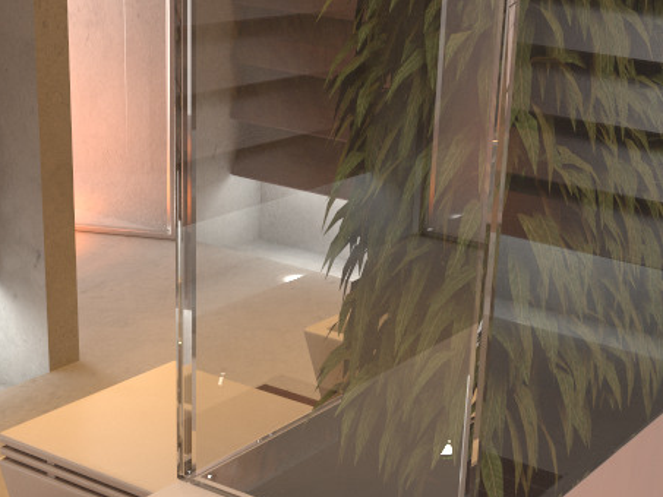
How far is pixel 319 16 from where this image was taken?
45.6 inches

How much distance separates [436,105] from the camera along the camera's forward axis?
1107mm

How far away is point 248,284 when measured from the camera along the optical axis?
4.18 ft

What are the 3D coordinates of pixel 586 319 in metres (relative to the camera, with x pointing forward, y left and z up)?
(1.33, -0.26, -0.07)

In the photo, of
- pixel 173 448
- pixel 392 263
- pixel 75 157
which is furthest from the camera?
pixel 75 157

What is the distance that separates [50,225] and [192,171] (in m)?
1.95

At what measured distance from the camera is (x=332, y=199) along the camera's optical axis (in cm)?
119

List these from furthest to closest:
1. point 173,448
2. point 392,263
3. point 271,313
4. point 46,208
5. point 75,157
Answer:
point 75,157 > point 46,208 > point 173,448 > point 271,313 > point 392,263

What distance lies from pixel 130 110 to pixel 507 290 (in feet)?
10.7

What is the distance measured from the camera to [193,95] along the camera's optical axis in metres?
1.26

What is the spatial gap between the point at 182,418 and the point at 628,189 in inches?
20.7

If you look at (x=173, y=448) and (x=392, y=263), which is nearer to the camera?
(x=392, y=263)

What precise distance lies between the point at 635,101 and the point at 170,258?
2.99 metres

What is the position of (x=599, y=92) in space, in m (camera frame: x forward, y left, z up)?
(1.23, -0.26, 0.15)

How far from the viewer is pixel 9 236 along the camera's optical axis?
10.6 feet

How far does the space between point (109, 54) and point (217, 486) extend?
306cm

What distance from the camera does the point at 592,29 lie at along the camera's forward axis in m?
1.19

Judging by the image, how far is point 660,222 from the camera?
1.45m

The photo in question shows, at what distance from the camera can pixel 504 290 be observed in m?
1.15

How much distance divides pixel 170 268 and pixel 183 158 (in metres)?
2.82

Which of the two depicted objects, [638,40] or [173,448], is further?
[173,448]

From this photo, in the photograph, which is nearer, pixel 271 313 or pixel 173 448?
pixel 271 313

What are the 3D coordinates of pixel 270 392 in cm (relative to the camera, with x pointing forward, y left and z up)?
(129, 6, -14)
